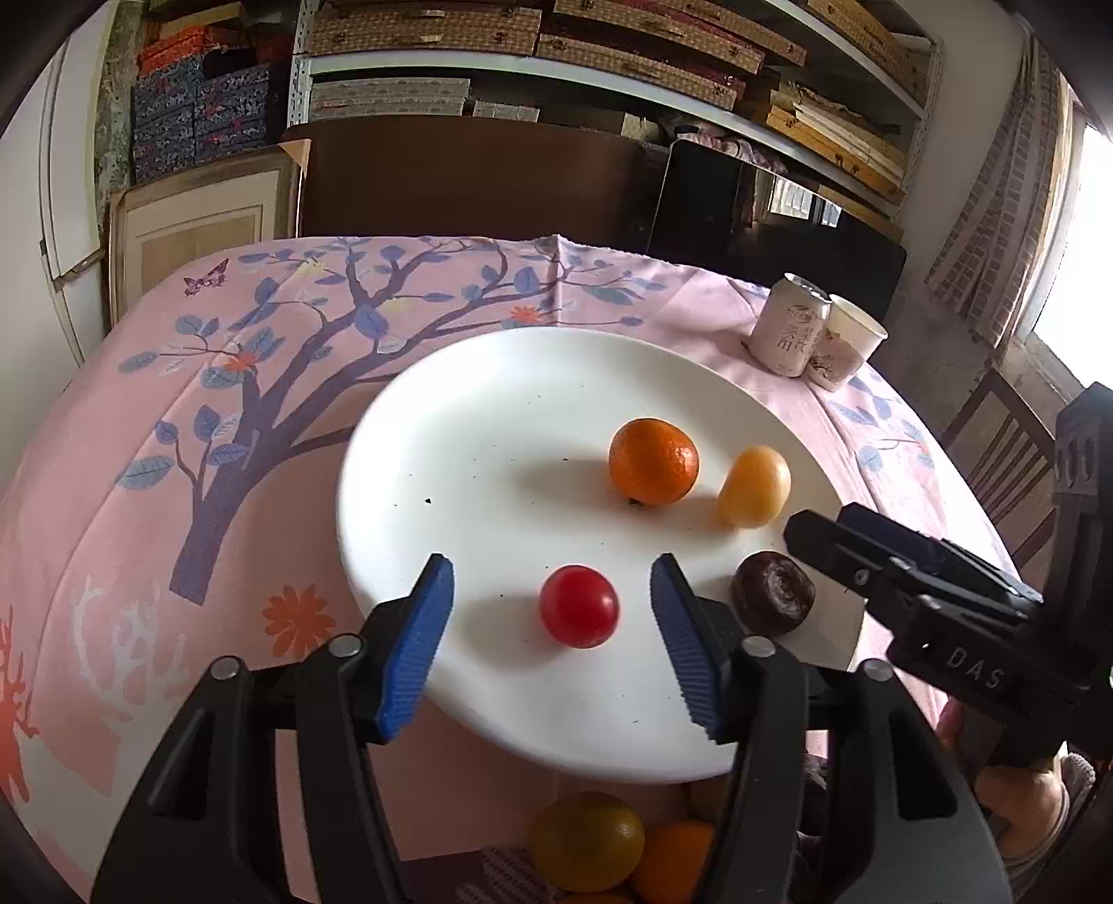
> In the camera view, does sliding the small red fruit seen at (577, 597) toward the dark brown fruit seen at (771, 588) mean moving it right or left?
right
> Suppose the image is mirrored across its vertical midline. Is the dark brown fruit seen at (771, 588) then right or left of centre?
left
